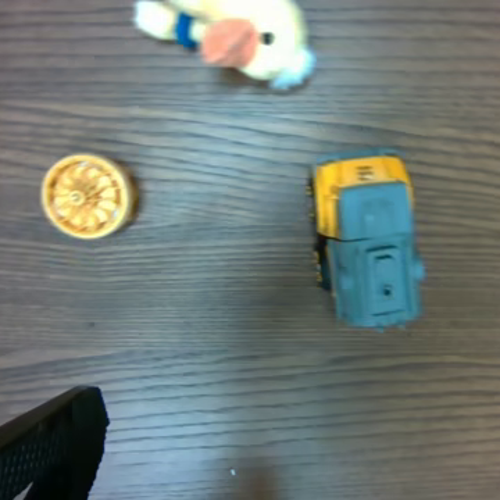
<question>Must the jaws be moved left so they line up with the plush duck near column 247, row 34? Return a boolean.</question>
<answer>true</answer>
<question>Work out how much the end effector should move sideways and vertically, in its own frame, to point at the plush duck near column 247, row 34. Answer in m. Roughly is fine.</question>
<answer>0.04 m to the left; 0.08 m up</answer>
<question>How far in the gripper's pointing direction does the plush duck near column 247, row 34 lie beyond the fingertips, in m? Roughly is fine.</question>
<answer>~0.20 m</answer>
